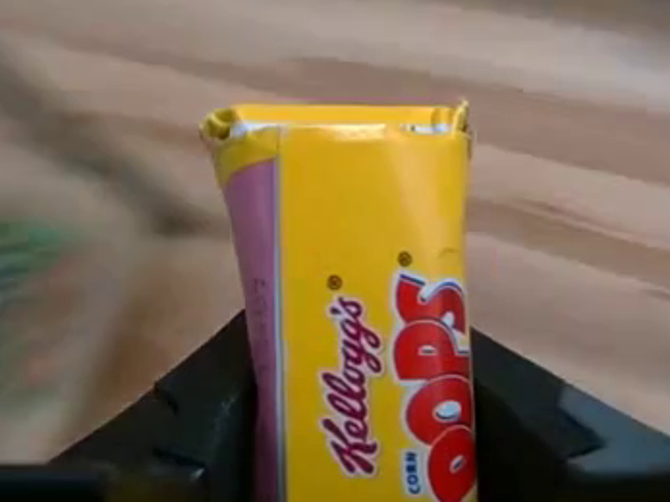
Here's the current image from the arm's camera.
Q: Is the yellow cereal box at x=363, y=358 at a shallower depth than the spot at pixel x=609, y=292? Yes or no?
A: Yes.
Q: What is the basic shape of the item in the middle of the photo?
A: A rectangular box
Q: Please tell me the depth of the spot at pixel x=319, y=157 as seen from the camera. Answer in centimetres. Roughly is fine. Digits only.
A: 8
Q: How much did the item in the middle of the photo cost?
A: The photo doesn't show a price, so I can't tell what it cost.
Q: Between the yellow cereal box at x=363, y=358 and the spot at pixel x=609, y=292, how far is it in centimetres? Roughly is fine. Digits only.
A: 24
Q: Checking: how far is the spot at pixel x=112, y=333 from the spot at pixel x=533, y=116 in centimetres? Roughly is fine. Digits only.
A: 24
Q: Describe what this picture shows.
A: A yellow Kellogg's Corn Pops box with a purple side is seen close up between dark gripper fingers, in front of a blurred, wood-like surface.
